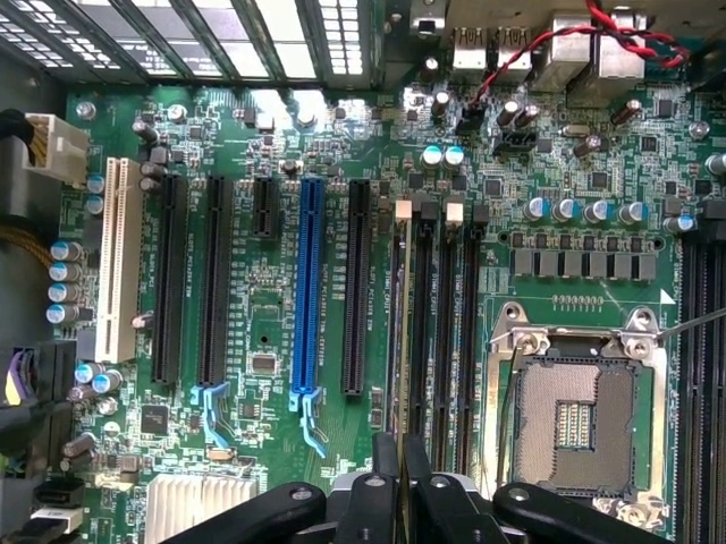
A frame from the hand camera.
camera to the surface at x=556, y=511 distance pls
Give it in inches.
That's 3.4 in.

From the viewpoint of this shot, is the surface at x=148, y=348 under 4 in away?
no

How far is the surface at x=148, y=348 from the surface at x=153, y=167? Give it in inches.
approx 3.1 in

